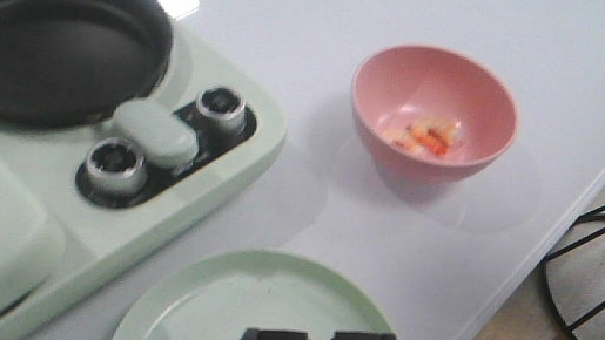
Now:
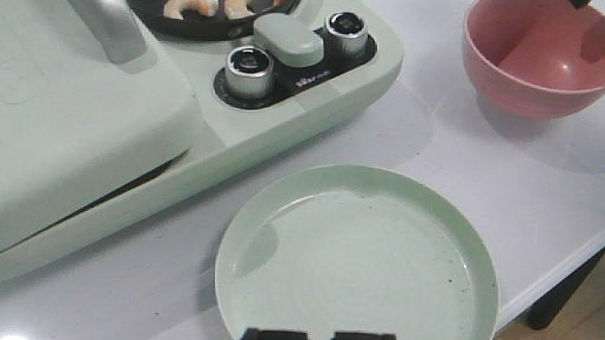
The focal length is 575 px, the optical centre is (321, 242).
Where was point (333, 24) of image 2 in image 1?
[206, 102]
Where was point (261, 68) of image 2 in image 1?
[128, 165]
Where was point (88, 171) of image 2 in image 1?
out of view
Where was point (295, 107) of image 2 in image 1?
[173, 200]
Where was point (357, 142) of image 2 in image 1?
[248, 214]
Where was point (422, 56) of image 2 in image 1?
[309, 107]
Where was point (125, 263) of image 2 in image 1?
out of view
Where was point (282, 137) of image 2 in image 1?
[163, 233]
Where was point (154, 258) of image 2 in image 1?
out of view
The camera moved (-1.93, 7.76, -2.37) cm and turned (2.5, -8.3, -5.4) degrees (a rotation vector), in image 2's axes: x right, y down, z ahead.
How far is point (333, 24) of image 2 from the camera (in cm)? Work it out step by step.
Same point in image 1: (206, 102)
Lens distortion: small
With the camera's turn undone = (206, 102) rotated by (-2.5, 8.3, 5.4) degrees = (303, 124)
Disparity in y = 124 - 24 = 100 px
Pixels from centre = 124 - 242 = -118 px
Depth = (focal length * move down - pixels from centre * move ahead) / disparity = (575 * 7.76 - (-118) * (-2.37)) / 100 = (4462 - 279.66) / 100 = 4182.34 / 100 = 41.8 cm
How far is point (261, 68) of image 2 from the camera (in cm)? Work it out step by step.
Same point in image 1: (128, 165)
Lens distortion: small
With the camera's turn undone = (128, 165) rotated by (-2.5, 8.3, 5.4) degrees = (224, 179)
Disparity in y = 179 - 68 = 111 px
Pixels from centre = 179 - 242 = -63 px
Depth = (focal length * move down - pixels from centre * move ahead) / disparity = (575 * 7.76 - (-63) * (-2.37)) / 111 = (4462 - 149.31) / 111 = 4312.69 / 111 = 38.9 cm
